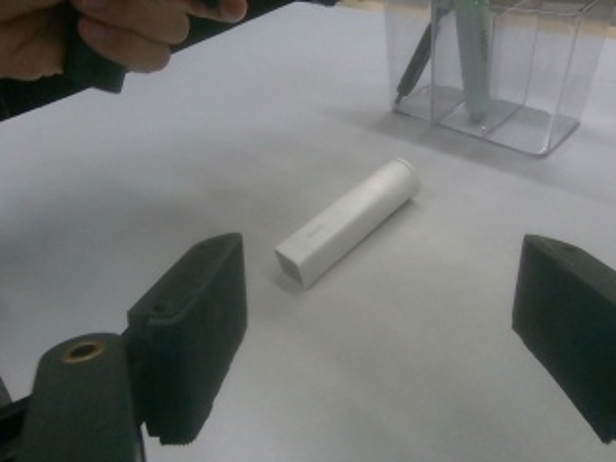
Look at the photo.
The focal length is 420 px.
Prompt: Give me the range from the camera to the point at <85, 326>. (Unit: centimeters)
Response: 22.0

Prompt: Say the depth of the point at <179, 37>. (Unit: centimeters)
Response: 19.8

Prompt: So how far away from us is the point at <266, 137> in this picture, in centimeters?
Response: 33.1

Prompt: Length of the straight line joining the point at <262, 243> and the point at <489, 351>, in centimeters?
Response: 13.2

Prompt: So which is further, the tube at <349, 222> or the point at <489, 351>?
Response: tube at <349, 222>

Prompt: Which would the camera see as farther away: the point at <218, 332> or the point at <6, 212>?
Response: point at <6, 212>

